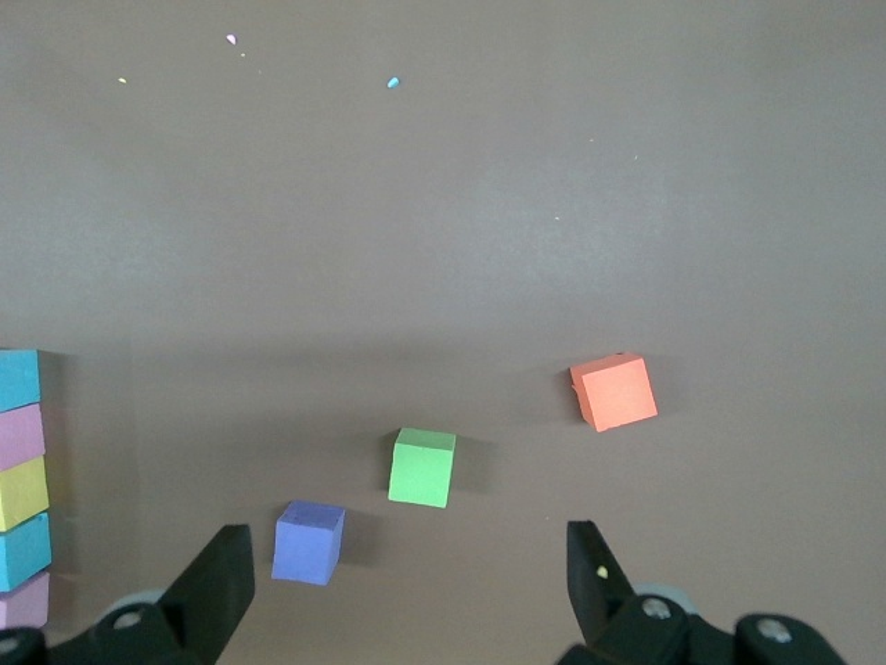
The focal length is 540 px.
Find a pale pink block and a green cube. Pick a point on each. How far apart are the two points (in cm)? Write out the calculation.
Pale pink block: at (22, 444), depth ≈ 57.7 cm
Green cube: at (422, 453), depth ≈ 53.1 cm
Gap in the image plane ≈ 43.7 cm
Depth gap = 57.7 − 53.1 = 4.6 cm
Total distance = √(gap in the image plane² + depth gap²) = √(43.7² + 4.6²) = 43.9 cm
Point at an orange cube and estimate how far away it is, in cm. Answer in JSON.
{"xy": [613, 388], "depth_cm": 51.6}
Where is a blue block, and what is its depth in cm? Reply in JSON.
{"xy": [309, 527], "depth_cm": 54.4}
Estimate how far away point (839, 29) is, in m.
0.53
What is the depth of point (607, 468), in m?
0.58
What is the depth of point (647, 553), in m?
0.59
